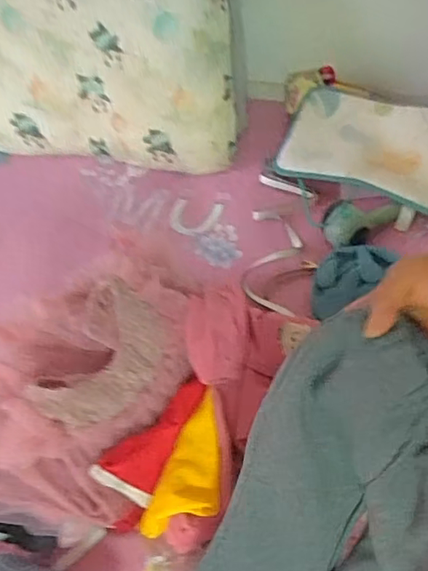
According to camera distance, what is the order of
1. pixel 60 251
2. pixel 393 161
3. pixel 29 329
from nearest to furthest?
1. pixel 29 329
2. pixel 393 161
3. pixel 60 251

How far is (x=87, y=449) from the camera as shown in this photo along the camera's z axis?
632mm

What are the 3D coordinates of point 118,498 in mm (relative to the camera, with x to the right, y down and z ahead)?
(-113, 260, 644)

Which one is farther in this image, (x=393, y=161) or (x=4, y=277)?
(x=4, y=277)

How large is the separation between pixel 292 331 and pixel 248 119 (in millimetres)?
490

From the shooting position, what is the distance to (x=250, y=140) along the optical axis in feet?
3.64

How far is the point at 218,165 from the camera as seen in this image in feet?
3.67

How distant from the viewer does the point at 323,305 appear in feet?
2.73

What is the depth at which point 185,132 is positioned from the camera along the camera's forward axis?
3.537 feet

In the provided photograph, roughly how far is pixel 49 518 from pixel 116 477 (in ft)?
0.29

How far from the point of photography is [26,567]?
66.2 cm

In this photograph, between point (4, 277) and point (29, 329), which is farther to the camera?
point (4, 277)

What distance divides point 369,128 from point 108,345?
648 millimetres

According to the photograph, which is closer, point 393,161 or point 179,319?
point 179,319

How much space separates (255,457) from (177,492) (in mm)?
202

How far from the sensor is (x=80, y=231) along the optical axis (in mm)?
1105

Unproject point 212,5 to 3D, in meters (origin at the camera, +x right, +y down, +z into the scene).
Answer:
(0.015, -0.425, 0.978)

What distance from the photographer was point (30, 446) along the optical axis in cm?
59.8

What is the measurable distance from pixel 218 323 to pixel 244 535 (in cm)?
30.6

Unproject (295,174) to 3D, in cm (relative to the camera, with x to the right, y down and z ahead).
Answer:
(15.8, -19.2, 102.5)

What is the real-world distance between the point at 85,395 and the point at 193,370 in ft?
0.46

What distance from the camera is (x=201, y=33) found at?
1.00m

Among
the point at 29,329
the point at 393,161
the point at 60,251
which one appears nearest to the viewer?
the point at 29,329
